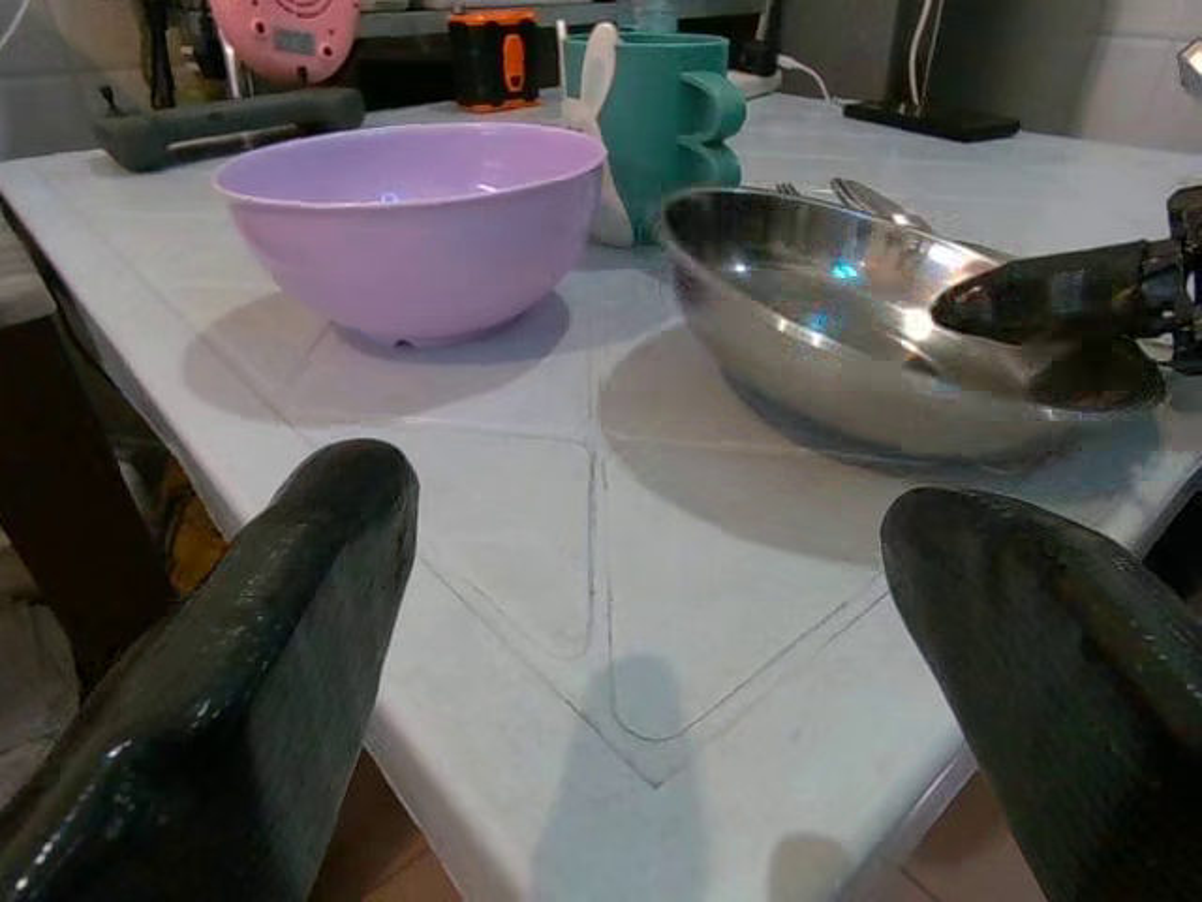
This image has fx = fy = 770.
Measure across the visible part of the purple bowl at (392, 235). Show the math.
Actual size ≈ 12.0 cm
Edges: (248, 243), (589, 225)
Size in the image = √((589 - 248)² + (243 - 225)²) = 341 px
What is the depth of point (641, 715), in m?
0.153
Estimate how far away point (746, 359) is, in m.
0.232
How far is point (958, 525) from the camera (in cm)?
8.7
